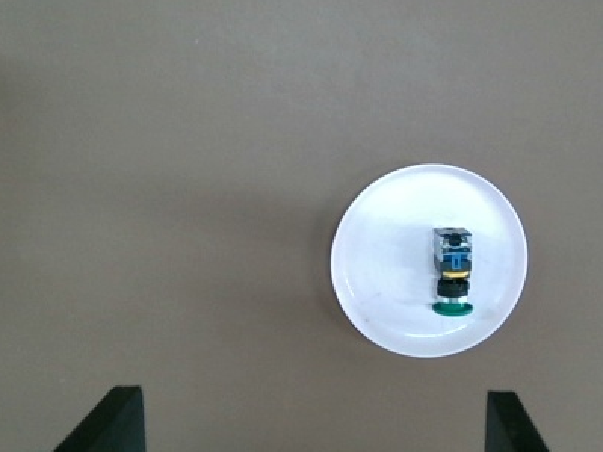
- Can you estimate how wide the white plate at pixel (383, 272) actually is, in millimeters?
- ~183 millimeters
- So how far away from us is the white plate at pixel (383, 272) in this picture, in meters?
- ~0.554 meters
